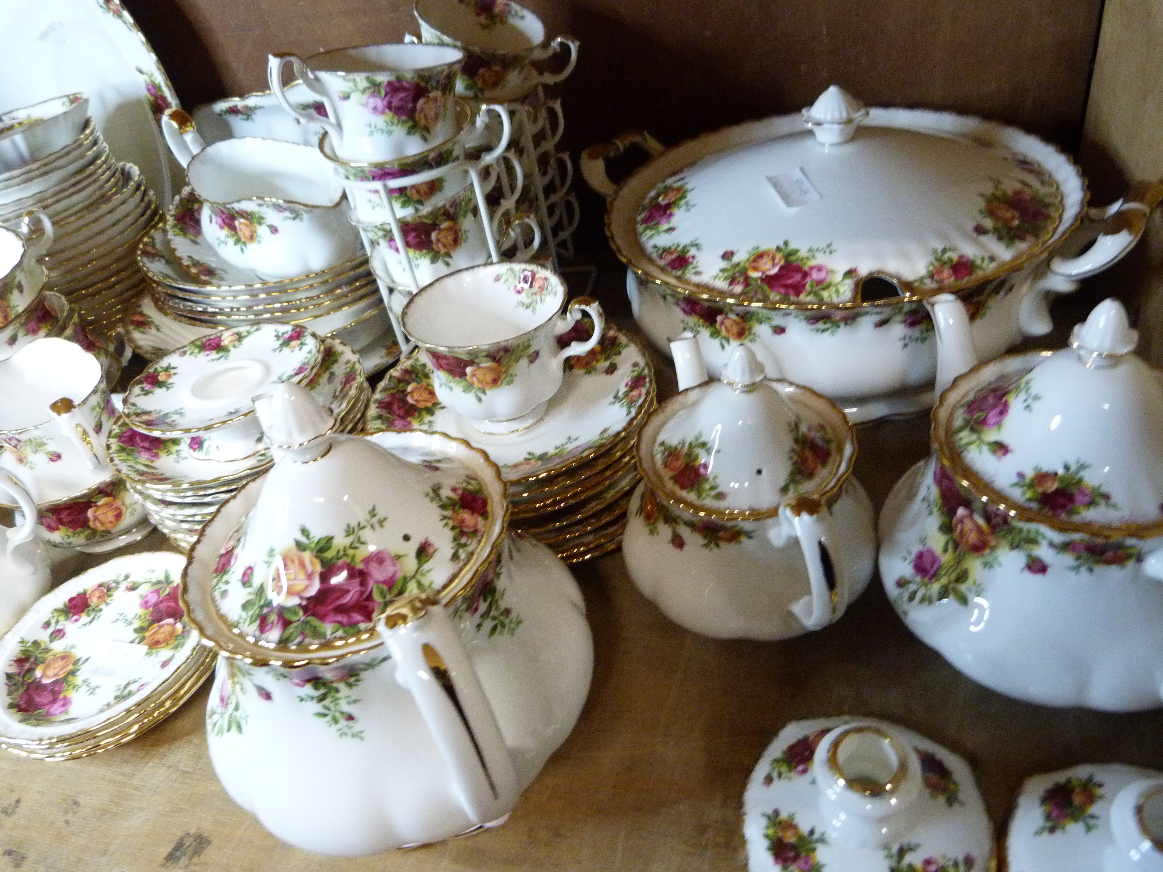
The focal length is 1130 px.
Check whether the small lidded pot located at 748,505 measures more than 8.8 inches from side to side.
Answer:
no
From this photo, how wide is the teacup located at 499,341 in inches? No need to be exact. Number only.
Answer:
4
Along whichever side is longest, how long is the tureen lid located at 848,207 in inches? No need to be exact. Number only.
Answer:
10
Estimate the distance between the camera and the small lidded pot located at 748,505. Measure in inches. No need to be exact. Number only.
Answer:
19
